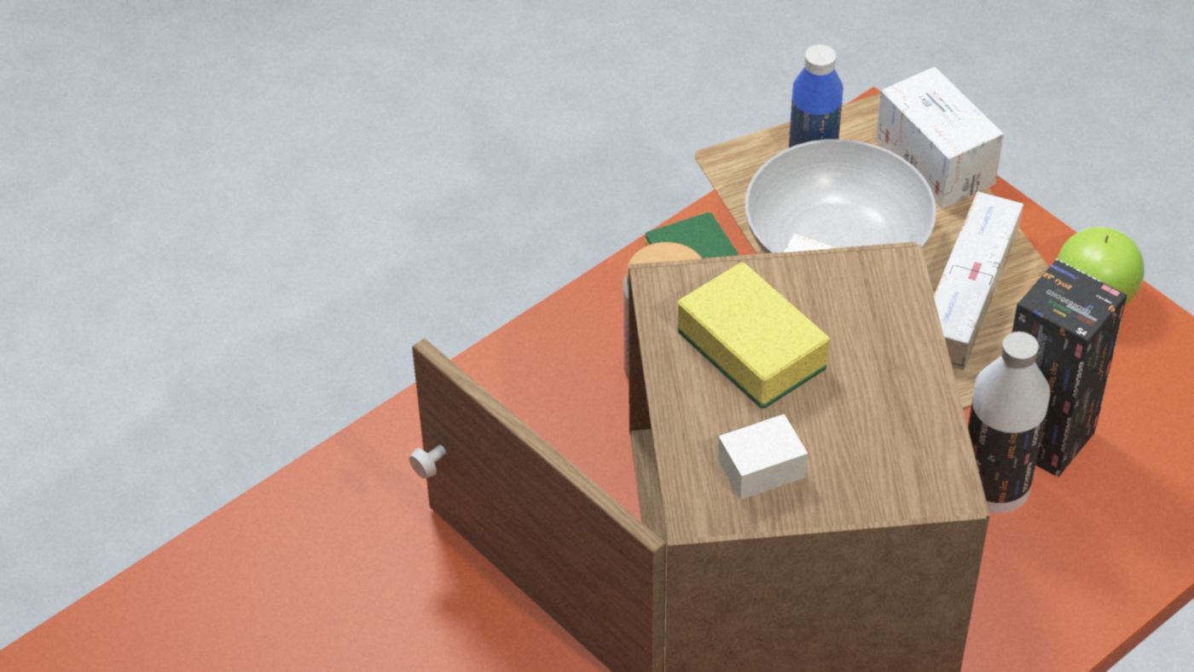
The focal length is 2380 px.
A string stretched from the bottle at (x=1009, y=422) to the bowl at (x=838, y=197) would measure 0.4 meters.
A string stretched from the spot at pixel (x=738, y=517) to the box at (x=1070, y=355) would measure 0.4 meters.
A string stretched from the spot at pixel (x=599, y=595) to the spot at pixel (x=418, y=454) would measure 0.2 meters.
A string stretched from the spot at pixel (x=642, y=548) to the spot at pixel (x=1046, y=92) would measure 2.2 meters.
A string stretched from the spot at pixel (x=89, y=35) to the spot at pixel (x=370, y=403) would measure 1.0 meters.
